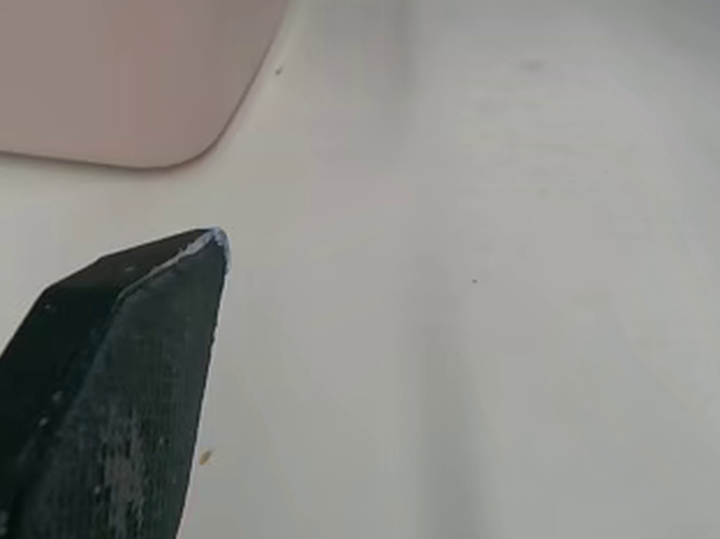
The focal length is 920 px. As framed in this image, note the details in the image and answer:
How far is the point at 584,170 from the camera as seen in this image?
1.107 ft

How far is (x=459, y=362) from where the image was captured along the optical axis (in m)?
0.276

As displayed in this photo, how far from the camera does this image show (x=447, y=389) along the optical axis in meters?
0.268

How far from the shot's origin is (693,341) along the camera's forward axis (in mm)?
278

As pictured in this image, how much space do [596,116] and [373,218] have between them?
0.357 ft

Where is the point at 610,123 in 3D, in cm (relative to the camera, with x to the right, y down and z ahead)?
(10.1, -5.9, 35.7)

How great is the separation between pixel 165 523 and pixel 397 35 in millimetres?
345

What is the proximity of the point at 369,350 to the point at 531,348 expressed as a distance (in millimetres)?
49

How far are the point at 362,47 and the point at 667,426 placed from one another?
216mm

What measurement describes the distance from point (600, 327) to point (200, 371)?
0.210 meters

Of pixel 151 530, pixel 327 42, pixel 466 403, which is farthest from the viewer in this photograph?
pixel 327 42

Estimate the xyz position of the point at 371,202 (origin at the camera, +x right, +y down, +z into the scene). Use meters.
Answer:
(0.005, -0.024, 0.326)

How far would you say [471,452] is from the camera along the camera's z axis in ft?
0.833

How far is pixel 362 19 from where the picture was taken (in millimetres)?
411

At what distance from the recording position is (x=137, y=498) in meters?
0.077

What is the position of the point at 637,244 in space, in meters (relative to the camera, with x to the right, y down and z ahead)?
(0.096, -0.009, 0.309)

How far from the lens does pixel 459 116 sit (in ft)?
1.185

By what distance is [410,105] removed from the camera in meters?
0.366

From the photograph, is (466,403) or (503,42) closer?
(466,403)

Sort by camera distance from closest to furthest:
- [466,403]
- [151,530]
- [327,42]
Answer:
[151,530], [466,403], [327,42]

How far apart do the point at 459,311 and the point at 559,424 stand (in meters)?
0.050

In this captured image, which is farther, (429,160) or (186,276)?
(429,160)
